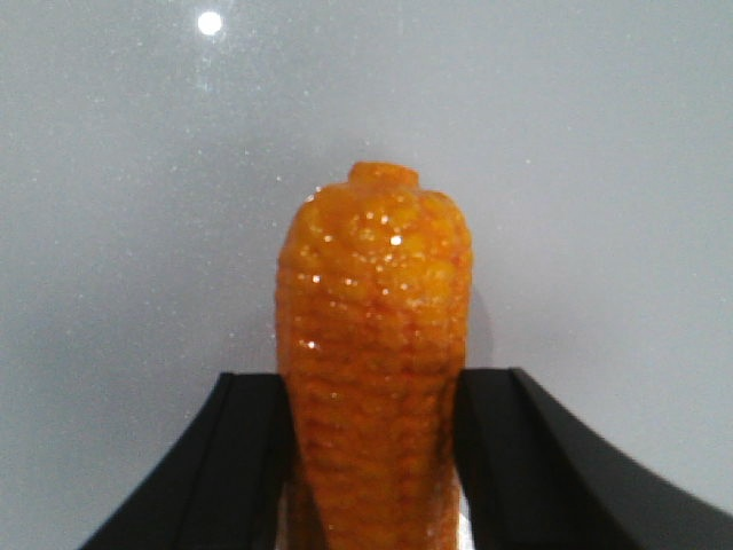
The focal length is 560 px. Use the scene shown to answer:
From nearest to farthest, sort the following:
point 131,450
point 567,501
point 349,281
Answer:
point 567,501
point 349,281
point 131,450

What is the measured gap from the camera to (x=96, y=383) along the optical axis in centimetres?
15.5

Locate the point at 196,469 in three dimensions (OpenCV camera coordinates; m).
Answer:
(-0.024, 0.030, 0.083)

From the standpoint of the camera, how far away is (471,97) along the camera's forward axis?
16.4cm

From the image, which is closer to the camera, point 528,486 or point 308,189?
point 528,486

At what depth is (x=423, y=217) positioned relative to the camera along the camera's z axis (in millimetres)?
108

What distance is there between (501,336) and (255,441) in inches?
3.49

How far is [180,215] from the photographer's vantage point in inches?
6.28

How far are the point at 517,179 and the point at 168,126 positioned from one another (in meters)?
0.101

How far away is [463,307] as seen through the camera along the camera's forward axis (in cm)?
11.4

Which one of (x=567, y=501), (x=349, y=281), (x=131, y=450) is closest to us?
(x=567, y=501)

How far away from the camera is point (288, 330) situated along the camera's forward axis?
0.356ft

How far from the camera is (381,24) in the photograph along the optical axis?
6.53 inches

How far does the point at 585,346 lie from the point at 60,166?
0.156m

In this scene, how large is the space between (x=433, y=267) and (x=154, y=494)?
5.9 centimetres

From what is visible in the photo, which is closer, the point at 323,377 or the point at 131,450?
the point at 323,377

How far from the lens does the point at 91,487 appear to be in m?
0.152

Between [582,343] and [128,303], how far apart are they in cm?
12.7

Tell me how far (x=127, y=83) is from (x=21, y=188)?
4.2 centimetres

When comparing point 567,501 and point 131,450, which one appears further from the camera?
point 131,450

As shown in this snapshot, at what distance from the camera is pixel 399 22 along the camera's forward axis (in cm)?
16.6

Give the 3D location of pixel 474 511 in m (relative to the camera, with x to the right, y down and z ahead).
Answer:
(0.019, 0.042, 0.094)

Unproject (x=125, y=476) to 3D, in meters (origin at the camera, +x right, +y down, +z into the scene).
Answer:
(-0.064, 0.058, 0.153)
